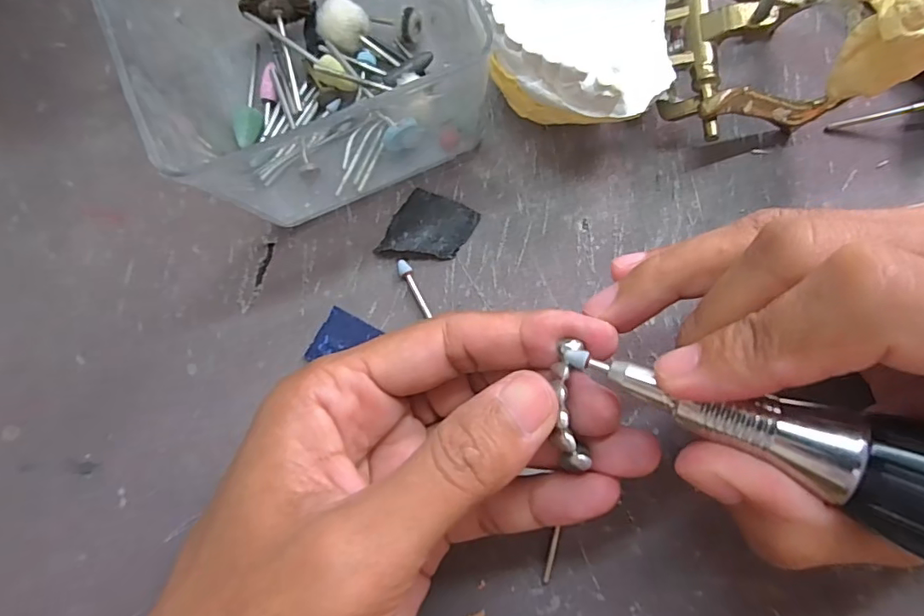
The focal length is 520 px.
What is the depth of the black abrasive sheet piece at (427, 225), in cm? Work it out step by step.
Edges: (441, 195), (405, 260)
Physical size ≈ 2.8 cm
Size in the image = sqrt((441 - 405)^2 + (260 - 195)^2) = 74 px
Depth = focal length * physical size / size in the image = 520 * 2.8 / 74 = 19.7 cm
